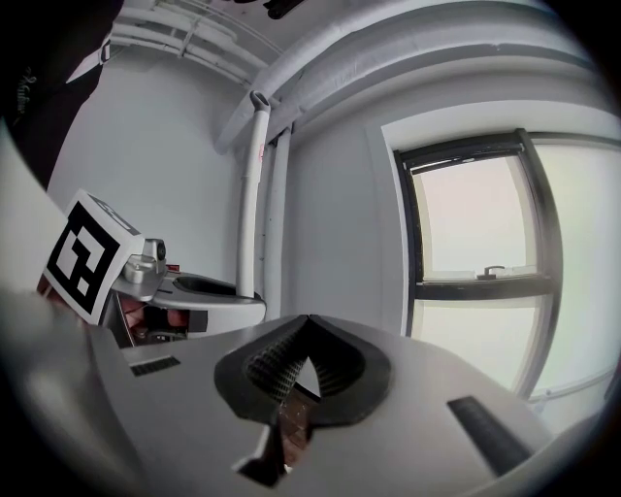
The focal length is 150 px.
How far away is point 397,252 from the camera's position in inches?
22.89

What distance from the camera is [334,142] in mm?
838

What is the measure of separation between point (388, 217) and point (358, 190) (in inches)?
8.67

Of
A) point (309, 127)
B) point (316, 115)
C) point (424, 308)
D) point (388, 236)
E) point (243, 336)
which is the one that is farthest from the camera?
point (309, 127)

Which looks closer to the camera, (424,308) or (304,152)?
(424,308)

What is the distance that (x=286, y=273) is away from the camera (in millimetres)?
1044

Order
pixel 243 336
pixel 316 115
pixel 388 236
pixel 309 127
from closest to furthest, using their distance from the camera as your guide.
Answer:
pixel 243 336, pixel 388 236, pixel 316 115, pixel 309 127

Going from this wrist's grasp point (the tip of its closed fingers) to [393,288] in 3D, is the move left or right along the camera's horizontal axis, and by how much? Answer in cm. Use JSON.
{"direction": "right", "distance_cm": 36.1}

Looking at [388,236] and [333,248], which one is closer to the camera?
[388,236]

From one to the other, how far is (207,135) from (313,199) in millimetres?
1101

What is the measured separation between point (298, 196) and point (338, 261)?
555 millimetres

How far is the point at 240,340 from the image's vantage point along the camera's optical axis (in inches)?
2.49

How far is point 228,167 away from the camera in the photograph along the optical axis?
42.44 inches

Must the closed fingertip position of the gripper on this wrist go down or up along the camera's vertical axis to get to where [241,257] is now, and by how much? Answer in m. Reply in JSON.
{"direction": "up", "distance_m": 0.041}

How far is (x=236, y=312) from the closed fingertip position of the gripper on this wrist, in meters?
0.057

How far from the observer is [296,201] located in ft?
3.375

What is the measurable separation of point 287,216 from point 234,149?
0.854 metres

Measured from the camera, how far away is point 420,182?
782mm

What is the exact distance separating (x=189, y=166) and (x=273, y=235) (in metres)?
0.878

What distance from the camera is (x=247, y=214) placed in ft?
0.471

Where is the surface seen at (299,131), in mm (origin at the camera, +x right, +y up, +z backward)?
(-96, 864, -939)

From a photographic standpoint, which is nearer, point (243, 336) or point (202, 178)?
point (243, 336)

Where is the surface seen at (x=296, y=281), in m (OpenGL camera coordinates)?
(-0.106, -0.234, -0.974)

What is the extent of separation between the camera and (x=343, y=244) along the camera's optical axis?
30.02 inches

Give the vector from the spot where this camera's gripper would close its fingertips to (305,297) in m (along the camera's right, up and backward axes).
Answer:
(-0.037, -0.276, -0.808)

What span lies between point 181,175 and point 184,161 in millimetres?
118

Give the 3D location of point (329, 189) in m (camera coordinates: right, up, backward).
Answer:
(0.104, 0.340, -0.846)
